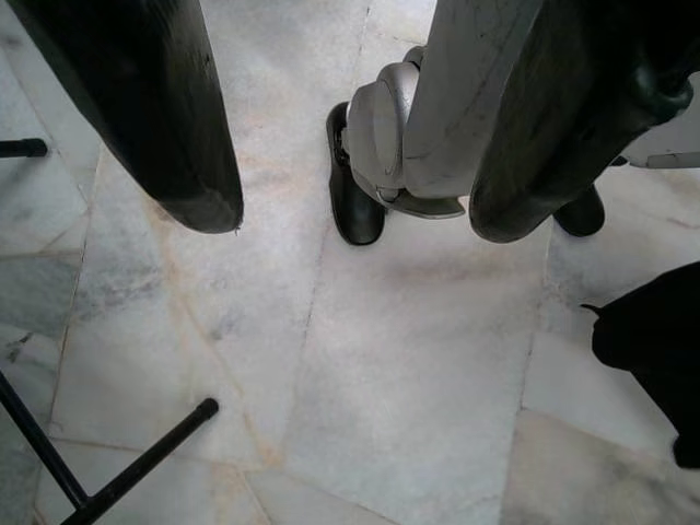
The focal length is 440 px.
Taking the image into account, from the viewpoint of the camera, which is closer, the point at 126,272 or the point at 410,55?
the point at 410,55

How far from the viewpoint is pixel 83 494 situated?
428 mm

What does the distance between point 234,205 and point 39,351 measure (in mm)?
626

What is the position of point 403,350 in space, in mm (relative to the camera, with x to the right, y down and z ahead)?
(72, 113, 610)

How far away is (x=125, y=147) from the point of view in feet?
0.216

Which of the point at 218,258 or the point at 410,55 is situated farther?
the point at 218,258

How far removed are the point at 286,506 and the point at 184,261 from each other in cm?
36.1

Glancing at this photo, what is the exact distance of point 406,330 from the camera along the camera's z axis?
61.0 centimetres

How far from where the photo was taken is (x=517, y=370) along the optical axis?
0.626 metres

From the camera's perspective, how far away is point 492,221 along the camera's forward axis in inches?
3.76

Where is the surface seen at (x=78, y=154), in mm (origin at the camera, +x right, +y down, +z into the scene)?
(-361, -151, 580)

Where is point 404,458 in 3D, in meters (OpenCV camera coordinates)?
(0.074, 0.264, 0.611)

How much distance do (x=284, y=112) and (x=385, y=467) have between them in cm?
50.5

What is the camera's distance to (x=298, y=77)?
590 mm

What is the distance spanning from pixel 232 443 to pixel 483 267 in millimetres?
421

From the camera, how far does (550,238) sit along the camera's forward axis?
2.049ft

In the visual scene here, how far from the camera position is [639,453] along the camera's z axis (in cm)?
63.1

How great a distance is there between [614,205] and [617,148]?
66.4 centimetres

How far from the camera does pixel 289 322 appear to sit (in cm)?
59.6

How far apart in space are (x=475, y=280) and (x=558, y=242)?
132mm

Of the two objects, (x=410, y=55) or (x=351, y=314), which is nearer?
(x=410, y=55)
